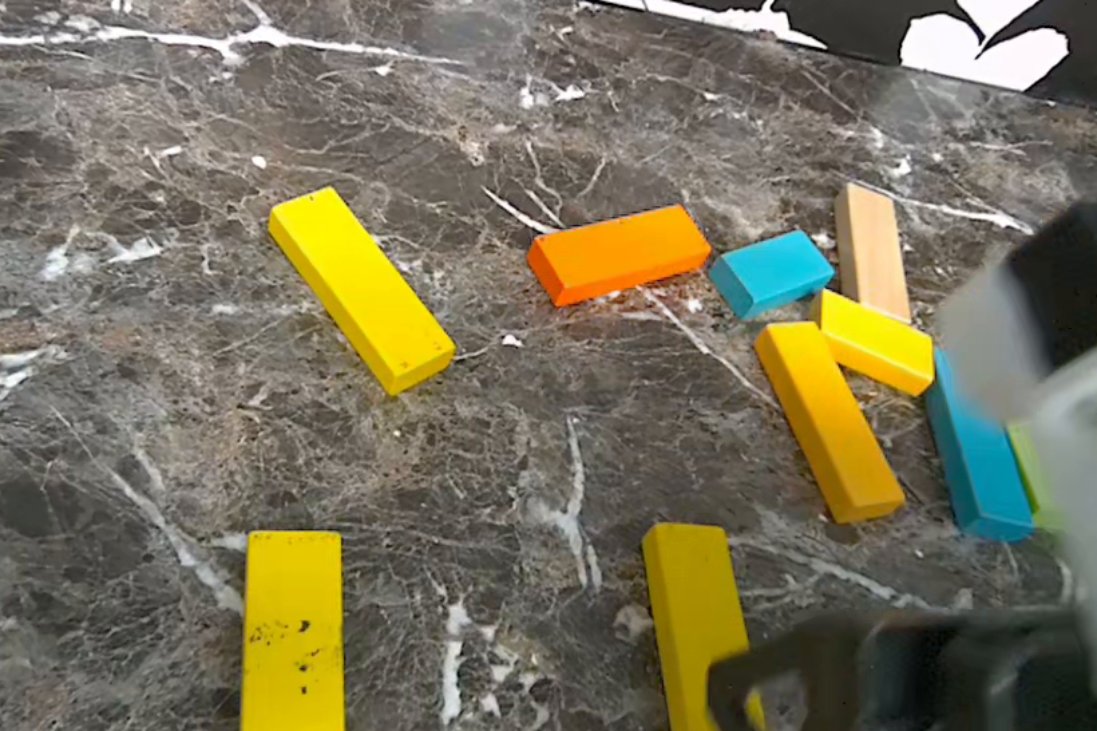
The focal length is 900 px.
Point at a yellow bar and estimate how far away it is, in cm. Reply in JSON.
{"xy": [320, 234], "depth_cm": 36.7}
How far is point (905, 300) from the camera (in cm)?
46.2
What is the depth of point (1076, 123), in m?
0.67
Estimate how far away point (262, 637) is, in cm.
27.3
